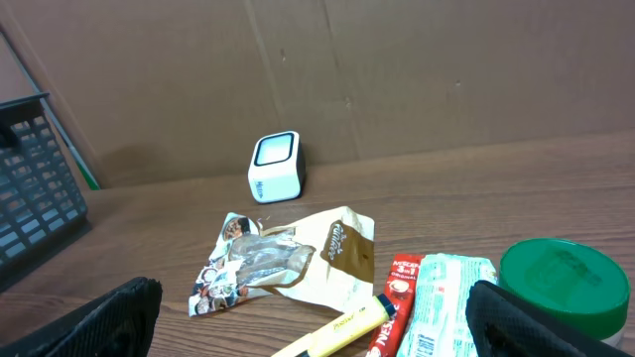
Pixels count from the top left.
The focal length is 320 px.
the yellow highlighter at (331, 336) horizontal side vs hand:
Right.
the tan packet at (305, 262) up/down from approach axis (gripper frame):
Down 15.7 centimeters.
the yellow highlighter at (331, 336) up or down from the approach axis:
Down.
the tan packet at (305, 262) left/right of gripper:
Left.
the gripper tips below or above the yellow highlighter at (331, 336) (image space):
Above.
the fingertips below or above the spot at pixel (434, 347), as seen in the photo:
Above.
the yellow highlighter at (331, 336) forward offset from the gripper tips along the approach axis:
12.0 centimeters.
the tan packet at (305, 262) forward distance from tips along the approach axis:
20.6 centimeters.
